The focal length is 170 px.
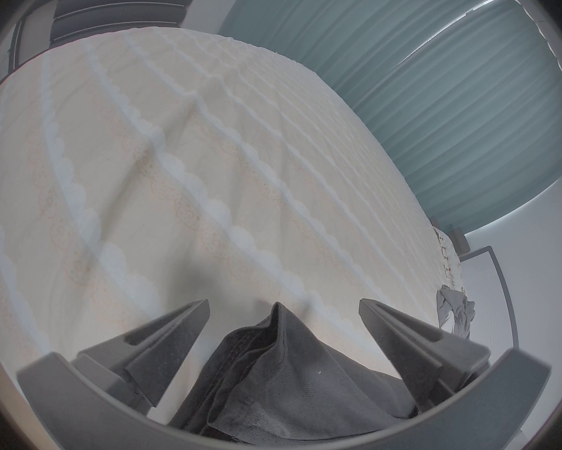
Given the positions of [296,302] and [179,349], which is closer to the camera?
[179,349]

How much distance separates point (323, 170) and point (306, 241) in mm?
136

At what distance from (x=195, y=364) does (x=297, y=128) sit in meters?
0.326

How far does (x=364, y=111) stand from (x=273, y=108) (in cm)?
131.3

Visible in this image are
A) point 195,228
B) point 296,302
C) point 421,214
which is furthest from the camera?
point 421,214

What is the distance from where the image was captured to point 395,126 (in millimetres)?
1047

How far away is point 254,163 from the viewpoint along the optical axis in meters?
0.166

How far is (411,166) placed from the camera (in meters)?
1.158

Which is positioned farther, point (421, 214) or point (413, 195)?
point (413, 195)

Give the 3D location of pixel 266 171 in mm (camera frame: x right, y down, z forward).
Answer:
(-15, -57, 172)

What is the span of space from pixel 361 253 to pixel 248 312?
0.181 metres

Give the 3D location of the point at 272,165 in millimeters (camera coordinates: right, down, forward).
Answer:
(-10, -67, 182)

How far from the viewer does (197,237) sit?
107mm

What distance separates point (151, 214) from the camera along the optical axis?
93 mm

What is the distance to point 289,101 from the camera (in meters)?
0.304

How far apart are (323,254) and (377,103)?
1.476 metres

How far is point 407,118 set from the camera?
0.954 metres

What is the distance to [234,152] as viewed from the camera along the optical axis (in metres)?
0.155

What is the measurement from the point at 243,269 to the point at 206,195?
2.49 inches

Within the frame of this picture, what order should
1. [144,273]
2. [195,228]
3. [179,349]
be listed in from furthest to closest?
1. [195,228]
2. [144,273]
3. [179,349]

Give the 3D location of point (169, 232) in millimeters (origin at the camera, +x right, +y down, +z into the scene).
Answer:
(-73, 5, 97)

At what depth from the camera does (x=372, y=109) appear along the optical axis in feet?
3.469

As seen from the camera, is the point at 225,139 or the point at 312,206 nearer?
the point at 225,139
